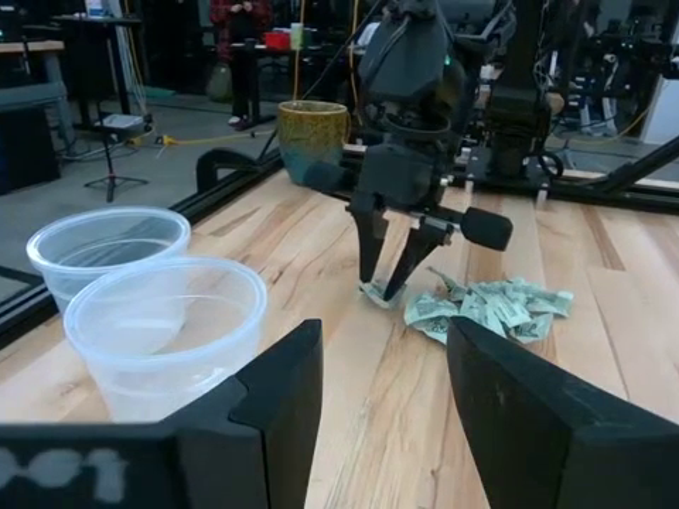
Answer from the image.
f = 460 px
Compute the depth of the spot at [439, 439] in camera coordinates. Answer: 28.3 cm
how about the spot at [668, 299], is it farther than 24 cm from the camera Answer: yes
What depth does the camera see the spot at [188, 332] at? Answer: 31.1 cm
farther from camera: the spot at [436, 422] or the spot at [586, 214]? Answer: the spot at [586, 214]
